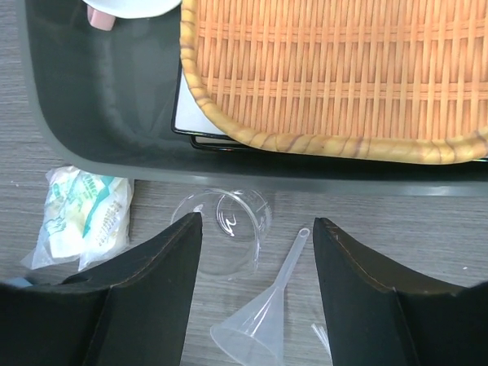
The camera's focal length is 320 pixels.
**Toward which side of the frame must the funnel be moved to get to the white-green plastic packet? Say left or right.**
left

**Is the tray @ (397, 77) located up or down from the white-green plastic packet, as seen in the picture?**
up

**The funnel is where the tray @ (397, 77) has to end up. Which way does it move, left or right?**
left

